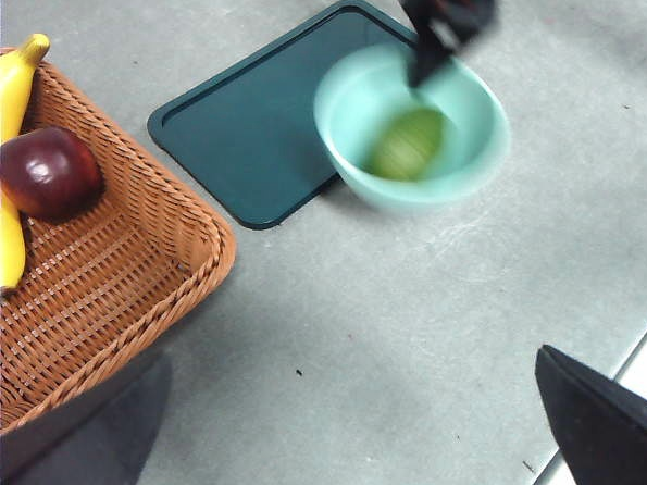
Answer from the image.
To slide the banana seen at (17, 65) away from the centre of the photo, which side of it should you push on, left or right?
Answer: right
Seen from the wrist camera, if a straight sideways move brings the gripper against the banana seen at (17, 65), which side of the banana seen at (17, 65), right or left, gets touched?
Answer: right
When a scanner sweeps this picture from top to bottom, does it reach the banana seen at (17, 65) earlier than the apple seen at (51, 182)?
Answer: yes
